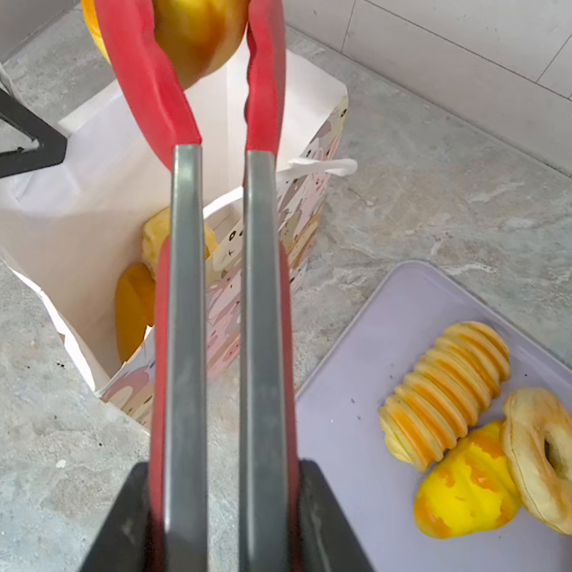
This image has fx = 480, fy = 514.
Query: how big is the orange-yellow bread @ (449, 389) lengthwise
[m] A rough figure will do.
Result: 0.15m
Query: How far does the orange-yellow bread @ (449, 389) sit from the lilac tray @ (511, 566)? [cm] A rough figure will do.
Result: 14cm
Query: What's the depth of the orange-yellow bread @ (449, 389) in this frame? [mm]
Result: 428mm
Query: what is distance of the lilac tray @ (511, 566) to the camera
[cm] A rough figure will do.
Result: 40cm
